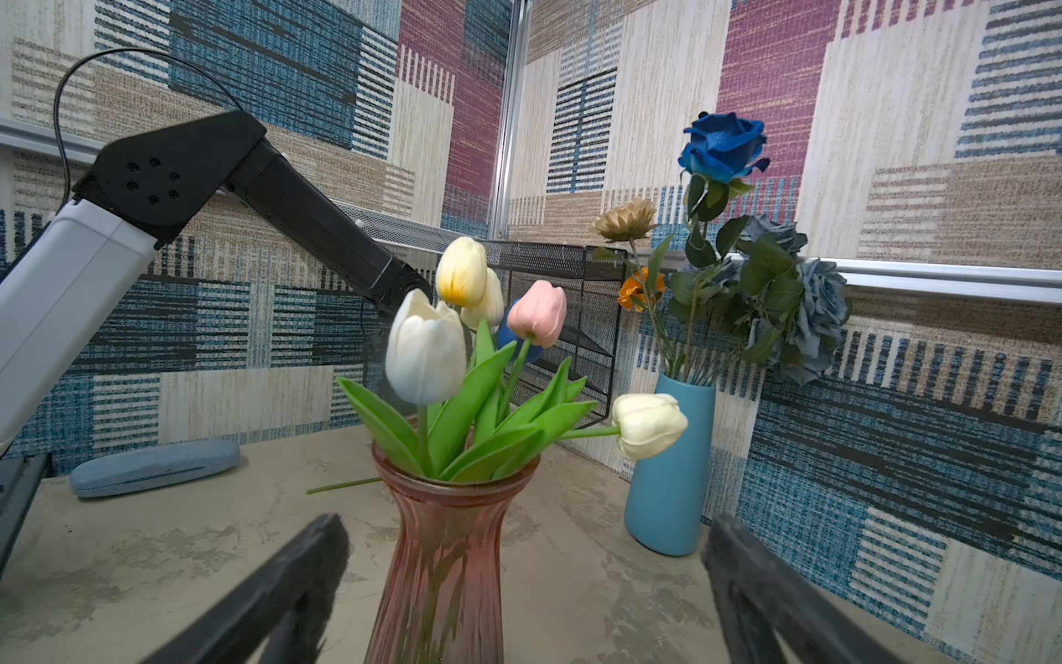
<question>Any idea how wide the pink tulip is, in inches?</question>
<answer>1.3 inches</answer>
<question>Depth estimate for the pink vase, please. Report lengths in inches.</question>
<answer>8.1 inches</answer>
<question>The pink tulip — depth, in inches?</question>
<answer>9.6 inches</answer>
